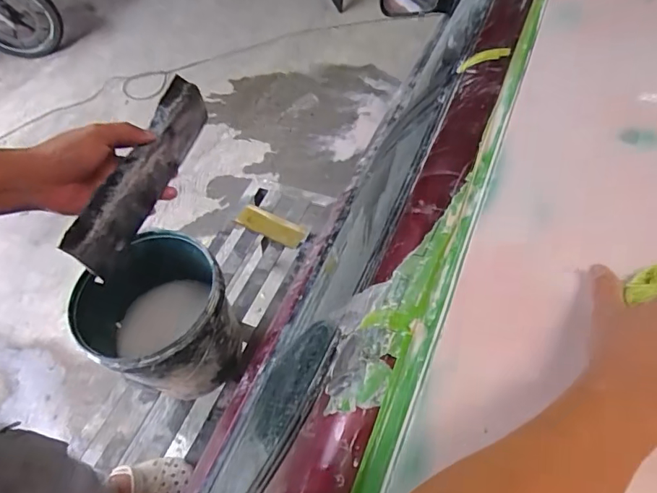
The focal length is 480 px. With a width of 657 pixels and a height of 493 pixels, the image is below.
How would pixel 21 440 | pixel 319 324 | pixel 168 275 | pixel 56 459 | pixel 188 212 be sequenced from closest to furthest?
pixel 21 440, pixel 56 459, pixel 319 324, pixel 168 275, pixel 188 212

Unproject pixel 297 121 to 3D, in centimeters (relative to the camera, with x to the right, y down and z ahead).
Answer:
(-15.6, -64.0, 247.9)

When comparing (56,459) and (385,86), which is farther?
(385,86)

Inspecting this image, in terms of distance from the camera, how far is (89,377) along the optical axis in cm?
178.4

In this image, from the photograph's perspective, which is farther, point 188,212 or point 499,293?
point 188,212

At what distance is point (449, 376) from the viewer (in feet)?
1.325

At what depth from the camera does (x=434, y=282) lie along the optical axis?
0.457 metres

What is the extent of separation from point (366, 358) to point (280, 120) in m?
2.235

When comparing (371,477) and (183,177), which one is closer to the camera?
(371,477)

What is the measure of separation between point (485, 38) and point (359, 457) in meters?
0.640

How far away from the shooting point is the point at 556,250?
1.500ft

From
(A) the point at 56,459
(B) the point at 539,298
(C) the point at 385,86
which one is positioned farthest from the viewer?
(C) the point at 385,86

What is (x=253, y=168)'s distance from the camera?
2.422 m

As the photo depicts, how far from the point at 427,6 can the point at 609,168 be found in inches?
47.74

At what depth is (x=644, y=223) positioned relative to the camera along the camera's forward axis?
0.443 m

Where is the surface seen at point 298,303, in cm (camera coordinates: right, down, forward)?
(-5.9, 11.3, 95.7)

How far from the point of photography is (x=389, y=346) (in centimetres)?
42.8

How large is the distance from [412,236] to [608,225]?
18.9 cm

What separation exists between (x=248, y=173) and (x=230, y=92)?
0.511m

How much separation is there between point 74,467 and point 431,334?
0.624 metres

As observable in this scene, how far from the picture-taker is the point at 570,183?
49.9 centimetres

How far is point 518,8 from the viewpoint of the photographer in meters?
0.729

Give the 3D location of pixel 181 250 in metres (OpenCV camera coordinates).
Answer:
(-0.323, 0.009, 1.081)
